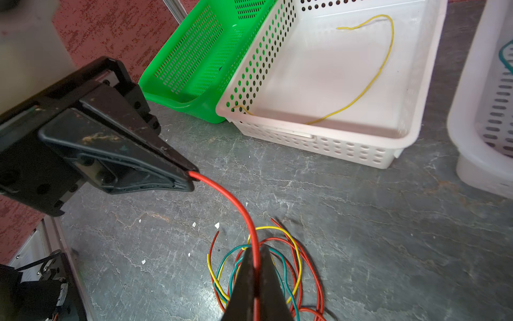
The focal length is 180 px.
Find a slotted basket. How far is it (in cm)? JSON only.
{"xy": [309, 65], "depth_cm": 35.6}
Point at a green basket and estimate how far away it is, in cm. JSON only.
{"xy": [186, 77], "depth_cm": 50.2}
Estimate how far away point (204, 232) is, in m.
0.300
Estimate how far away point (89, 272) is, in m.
0.369
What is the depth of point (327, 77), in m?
0.326
